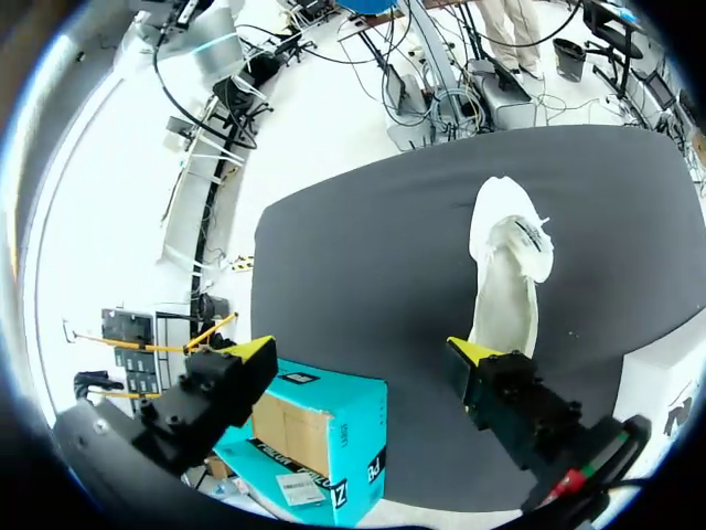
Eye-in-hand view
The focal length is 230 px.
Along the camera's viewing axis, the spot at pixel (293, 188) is 70.6 inches out.
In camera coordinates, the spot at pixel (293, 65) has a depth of 105.6 inches.
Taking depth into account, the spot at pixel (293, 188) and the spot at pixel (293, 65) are 108.4 inches apart.
